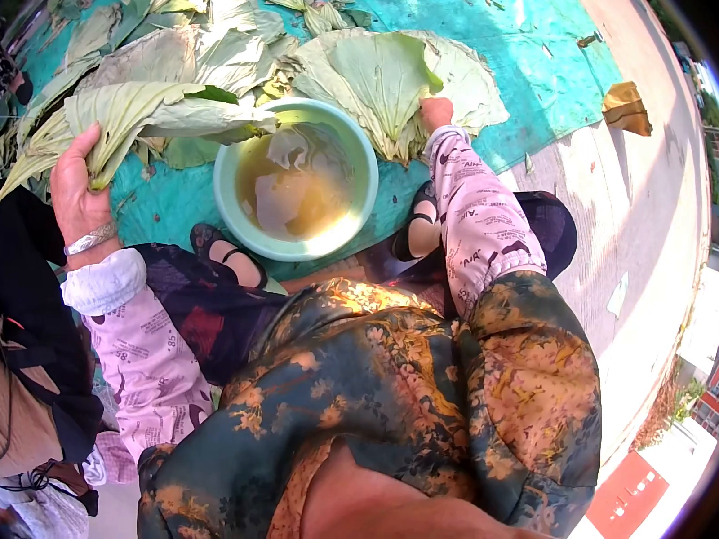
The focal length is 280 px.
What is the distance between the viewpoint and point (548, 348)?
0.156 metres

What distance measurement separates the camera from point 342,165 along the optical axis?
60.1 centimetres

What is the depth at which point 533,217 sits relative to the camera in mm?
292

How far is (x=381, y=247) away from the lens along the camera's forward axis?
69.9 cm

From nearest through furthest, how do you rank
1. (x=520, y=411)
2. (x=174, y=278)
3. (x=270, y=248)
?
(x=520, y=411) → (x=174, y=278) → (x=270, y=248)

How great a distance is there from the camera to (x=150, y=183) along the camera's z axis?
0.538 m

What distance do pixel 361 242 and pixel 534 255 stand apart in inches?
18.87

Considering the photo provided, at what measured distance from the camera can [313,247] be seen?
1.940 feet

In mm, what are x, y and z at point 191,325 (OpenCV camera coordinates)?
(-200, 68, 280)

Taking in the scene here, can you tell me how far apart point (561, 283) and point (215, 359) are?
114.1cm

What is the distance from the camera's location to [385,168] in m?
0.672

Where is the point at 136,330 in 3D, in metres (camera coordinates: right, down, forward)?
(-0.208, 0.059, 0.192)

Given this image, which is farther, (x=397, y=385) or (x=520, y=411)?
(x=397, y=385)

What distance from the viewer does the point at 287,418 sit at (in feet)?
0.705

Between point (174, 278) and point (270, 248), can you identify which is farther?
point (270, 248)

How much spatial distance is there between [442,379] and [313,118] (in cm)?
56.1

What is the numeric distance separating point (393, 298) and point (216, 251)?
43.4 centimetres

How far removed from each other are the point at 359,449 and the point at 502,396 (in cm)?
10.9

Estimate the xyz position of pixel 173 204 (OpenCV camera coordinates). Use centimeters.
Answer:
(-47.0, -16.7, 57.0)

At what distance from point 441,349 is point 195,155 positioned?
0.660 meters

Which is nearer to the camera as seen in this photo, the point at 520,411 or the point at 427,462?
the point at 520,411

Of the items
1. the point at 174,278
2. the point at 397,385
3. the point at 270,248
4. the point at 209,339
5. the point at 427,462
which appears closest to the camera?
the point at 427,462

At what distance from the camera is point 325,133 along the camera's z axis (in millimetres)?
562
